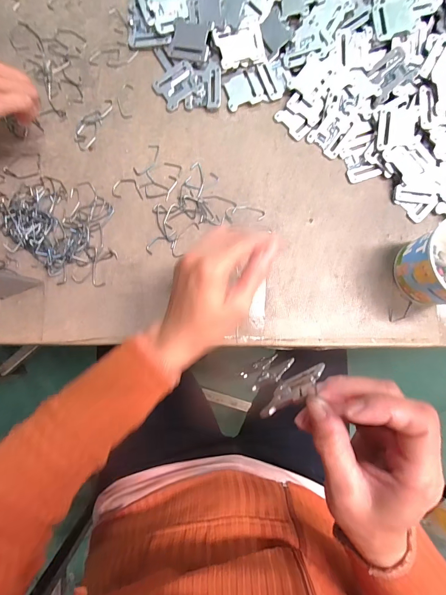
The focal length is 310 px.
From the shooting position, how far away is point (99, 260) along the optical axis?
0.348 metres

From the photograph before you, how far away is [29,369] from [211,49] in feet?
3.737

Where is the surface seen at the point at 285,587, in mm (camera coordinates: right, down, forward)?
(42, 197, 210)

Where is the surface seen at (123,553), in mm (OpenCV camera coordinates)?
(-96, 247, 298)

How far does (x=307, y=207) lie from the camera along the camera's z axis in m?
0.372

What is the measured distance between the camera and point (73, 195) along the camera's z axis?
358 mm

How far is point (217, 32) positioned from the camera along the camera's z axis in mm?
363

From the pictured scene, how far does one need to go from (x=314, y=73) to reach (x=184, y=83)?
15.9 centimetres

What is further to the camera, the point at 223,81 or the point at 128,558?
the point at 223,81

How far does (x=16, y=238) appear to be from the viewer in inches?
13.46

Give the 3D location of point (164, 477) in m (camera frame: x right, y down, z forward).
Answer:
(-0.070, 0.214, 0.366)

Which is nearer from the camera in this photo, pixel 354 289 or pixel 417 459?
pixel 417 459

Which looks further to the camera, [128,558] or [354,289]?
[354,289]

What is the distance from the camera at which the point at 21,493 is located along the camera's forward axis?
217 mm

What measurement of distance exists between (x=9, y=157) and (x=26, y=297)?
0.166m

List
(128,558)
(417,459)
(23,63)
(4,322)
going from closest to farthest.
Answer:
1. (417,459)
2. (128,558)
3. (4,322)
4. (23,63)

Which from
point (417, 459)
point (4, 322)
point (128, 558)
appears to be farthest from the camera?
point (4, 322)

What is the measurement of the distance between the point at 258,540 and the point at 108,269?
0.310 metres

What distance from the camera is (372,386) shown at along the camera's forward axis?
0.183 m

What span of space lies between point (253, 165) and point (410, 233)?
20.8 cm

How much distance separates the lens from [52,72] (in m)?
0.373

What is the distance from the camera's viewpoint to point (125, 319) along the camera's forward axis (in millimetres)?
344

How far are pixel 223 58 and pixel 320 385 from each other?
390mm
